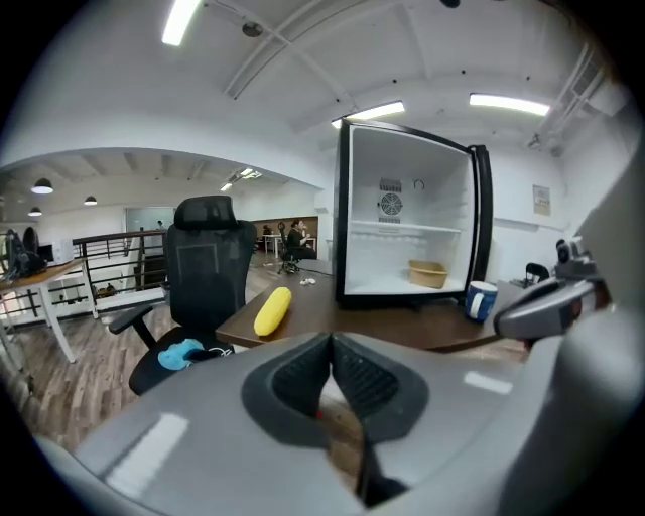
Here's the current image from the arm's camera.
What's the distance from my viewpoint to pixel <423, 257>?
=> ~57.1 cm.
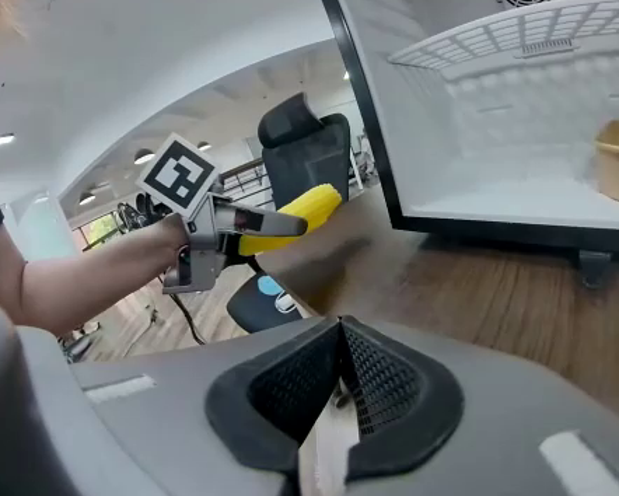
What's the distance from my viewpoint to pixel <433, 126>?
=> ~22.9 cm.
